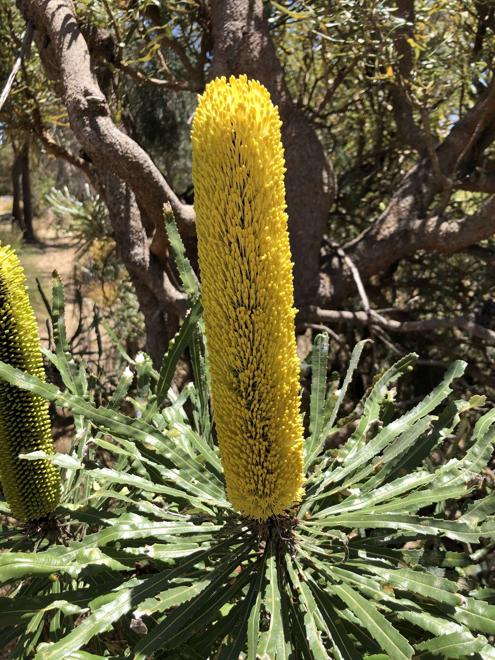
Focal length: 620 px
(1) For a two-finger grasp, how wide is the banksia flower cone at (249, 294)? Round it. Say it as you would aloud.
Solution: Six centimetres
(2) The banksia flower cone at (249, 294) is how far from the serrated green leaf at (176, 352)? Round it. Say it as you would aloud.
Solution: Twelve centimetres
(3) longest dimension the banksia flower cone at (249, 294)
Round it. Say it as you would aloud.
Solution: Twenty-eight centimetres
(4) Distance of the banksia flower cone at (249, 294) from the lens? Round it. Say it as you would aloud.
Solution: Thirty-nine centimetres
